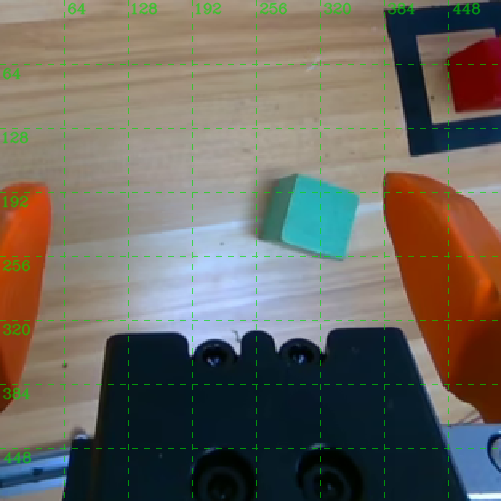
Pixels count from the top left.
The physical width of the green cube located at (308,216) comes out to 55 mm.
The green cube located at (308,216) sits 326 mm from the camera.
